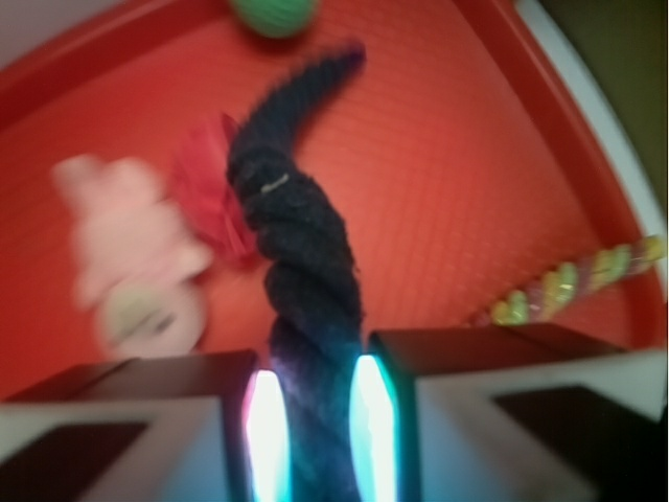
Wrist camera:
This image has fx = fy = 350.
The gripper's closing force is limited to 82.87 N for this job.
[request] What depth does the camera see the spot at (656,224) at? (in centimeters) Number only.
[reply] 19.8
[request] how far away is the point at (209,194) from the camera in this shot
(in centimeters) Number only.
[reply] 13.4
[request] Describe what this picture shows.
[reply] A gripper holds a dark twisted rope-like object above a red tray containing a pale pink toy, a crinkled red item, a green round object and a colourful twisted stick.
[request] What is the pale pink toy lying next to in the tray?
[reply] A crinkled red object
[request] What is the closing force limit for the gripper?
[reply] 82.87 N
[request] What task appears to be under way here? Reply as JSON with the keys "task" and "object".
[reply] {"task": "gripping or picking up an object", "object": "dark twisted rope-like item"}
